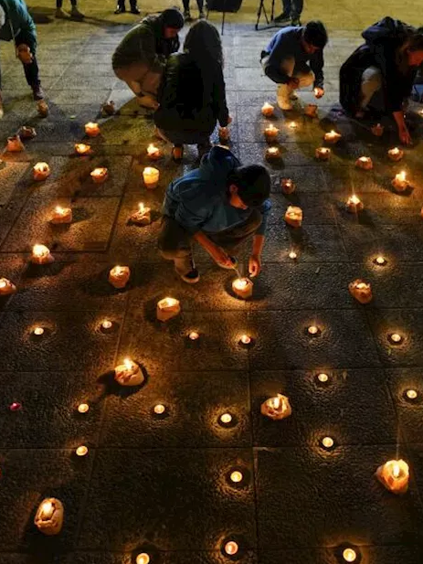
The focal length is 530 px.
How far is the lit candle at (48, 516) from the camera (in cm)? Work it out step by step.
Endpoints: (48, 497), (48, 535)
Real size ≈ 17.3 cm
Size in the image = 535 - 497 = 38 px
Distance = focal length · real size / size in the image = 530 · 17.3 / 38 = 241.3 cm
